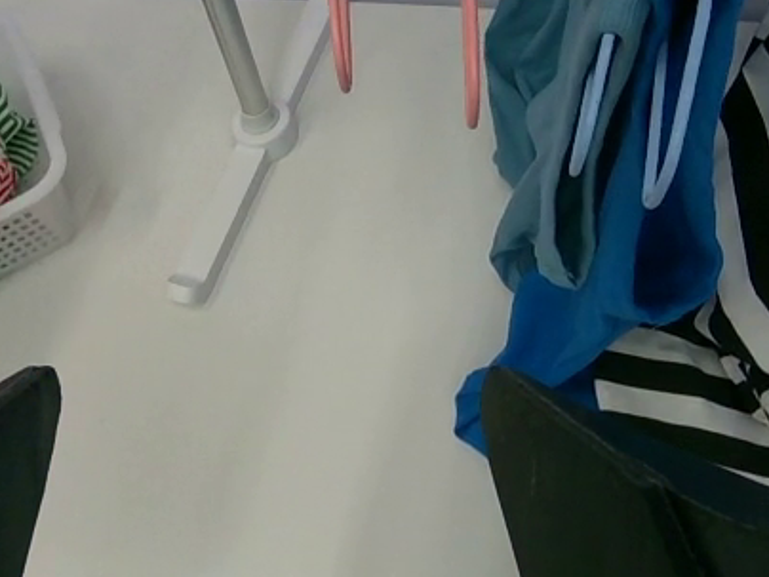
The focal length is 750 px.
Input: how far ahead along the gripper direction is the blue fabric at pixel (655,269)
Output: around 15.4 centimetres
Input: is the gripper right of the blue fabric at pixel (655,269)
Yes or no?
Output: no
